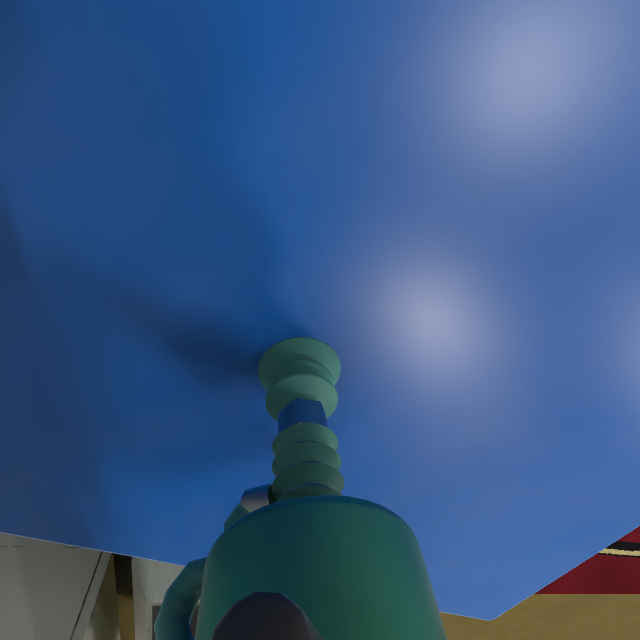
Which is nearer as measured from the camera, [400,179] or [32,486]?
[400,179]

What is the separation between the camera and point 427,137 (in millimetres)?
91

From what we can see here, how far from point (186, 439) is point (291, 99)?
106 mm

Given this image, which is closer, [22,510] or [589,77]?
[589,77]

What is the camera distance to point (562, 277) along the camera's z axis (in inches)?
4.51

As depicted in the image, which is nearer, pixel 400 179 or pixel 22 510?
pixel 400 179

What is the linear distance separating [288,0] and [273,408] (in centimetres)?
9.1

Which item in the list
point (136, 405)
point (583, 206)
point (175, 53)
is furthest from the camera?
point (136, 405)

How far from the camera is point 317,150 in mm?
91

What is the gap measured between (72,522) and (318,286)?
0.133m

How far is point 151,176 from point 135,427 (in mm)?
80

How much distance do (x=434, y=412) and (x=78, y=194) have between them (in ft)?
0.393

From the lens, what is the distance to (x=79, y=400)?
123 millimetres

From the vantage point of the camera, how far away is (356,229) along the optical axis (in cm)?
10.2

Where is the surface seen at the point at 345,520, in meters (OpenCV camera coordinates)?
(0.004, 0.031, 0.064)

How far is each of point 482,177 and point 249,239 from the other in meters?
0.057

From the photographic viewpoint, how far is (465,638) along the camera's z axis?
1376 mm

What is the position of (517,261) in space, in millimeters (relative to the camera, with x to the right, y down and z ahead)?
(53, -16, 111)

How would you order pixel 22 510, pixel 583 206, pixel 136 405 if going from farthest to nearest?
pixel 22 510 → pixel 136 405 → pixel 583 206

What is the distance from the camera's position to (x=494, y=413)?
0.142m

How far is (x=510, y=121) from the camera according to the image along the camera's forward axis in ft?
0.299

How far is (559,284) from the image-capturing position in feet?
0.380

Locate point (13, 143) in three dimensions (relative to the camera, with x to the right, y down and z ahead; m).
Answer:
(-0.063, -0.036, 0.085)
